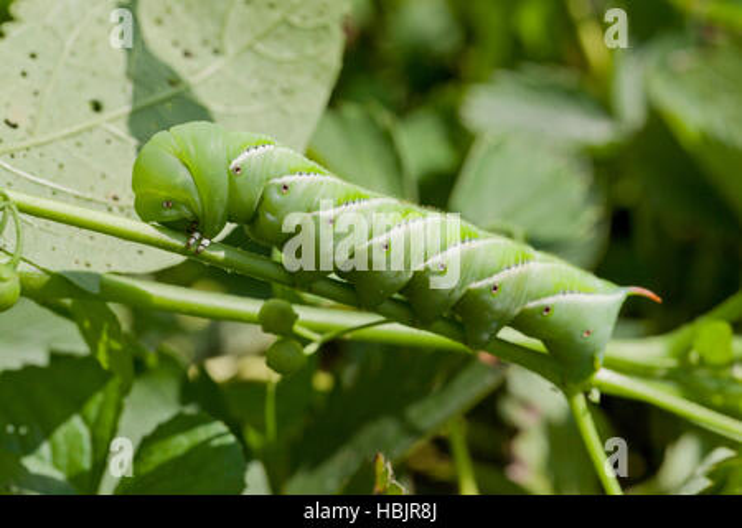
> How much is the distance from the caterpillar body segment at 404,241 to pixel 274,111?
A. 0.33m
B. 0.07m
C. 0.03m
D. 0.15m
C
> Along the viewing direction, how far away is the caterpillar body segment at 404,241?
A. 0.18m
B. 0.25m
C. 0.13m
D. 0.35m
A
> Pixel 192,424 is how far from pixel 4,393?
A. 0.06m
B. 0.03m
B
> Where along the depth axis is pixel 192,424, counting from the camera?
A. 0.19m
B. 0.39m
A
